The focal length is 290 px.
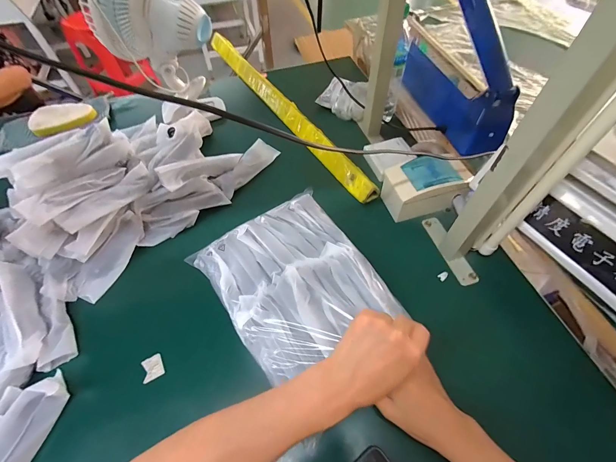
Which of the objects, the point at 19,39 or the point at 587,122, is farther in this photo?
the point at 19,39

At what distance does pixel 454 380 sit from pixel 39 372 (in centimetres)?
76.3

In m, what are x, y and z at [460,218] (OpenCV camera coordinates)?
(0.219, -0.017, 0.422)

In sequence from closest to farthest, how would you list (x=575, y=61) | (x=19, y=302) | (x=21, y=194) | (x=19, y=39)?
1. (x=575, y=61)
2. (x=19, y=302)
3. (x=21, y=194)
4. (x=19, y=39)

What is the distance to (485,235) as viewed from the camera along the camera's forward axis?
44.1cm

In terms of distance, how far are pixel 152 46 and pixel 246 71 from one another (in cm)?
27.2

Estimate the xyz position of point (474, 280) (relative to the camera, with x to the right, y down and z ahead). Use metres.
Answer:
(0.258, 0.078, 0.457)

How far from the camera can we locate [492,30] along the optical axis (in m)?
0.471

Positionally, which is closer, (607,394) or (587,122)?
(587,122)

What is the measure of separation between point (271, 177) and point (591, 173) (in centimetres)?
49.2

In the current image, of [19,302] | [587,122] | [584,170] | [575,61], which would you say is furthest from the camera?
[19,302]

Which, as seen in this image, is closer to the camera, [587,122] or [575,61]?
[575,61]

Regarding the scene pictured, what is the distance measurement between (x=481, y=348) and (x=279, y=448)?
57.7 cm

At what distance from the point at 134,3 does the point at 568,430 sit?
1.000 m

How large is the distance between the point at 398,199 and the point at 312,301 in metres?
0.228

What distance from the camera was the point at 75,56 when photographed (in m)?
1.998

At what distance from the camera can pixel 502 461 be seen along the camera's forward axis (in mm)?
295

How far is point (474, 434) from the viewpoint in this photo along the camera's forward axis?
0.312 meters

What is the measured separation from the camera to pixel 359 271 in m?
0.396

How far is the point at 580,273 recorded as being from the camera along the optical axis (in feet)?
1.206

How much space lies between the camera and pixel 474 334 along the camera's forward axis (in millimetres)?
663

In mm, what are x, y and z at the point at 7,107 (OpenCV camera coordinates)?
(-822, -338, 806)

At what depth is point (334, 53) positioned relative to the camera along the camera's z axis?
1016 mm
